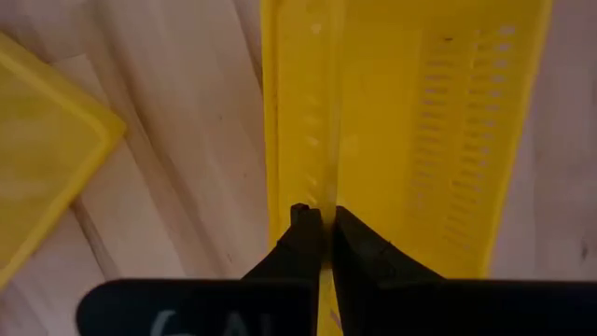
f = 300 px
(1) Could you figure out which of the surface at (x=53, y=306) and the surface at (x=574, y=269) is farther away? Use a full sentence.
Solution: Comparing the surface at (x=574, y=269) and the surface at (x=53, y=306), the more distant object is the surface at (x=574, y=269).
(2) Camera-wise, the surface at (x=107, y=243) or the surface at (x=471, y=182), which is closer? Use a full sentence.
Solution: Between the surface at (x=107, y=243) and the surface at (x=471, y=182), the one closer to the camera is the surface at (x=471, y=182).
(3) Please compute the straight-line distance between the surface at (x=47, y=192) and the surface at (x=243, y=226). I need it in millimetres. Use a full sentence.
Solution: From the surface at (x=47, y=192) to the surface at (x=243, y=226) it is 127 mm.
(4) does the camera sit more than 90 mm from the surface at (x=455, y=195)
Solution: Yes
(5) At what distance from the camera does the surface at (x=47, y=192) appear in millimetres? Use a full sentence.
Solution: In camera coordinates, the surface at (x=47, y=192) has a depth of 192 mm.
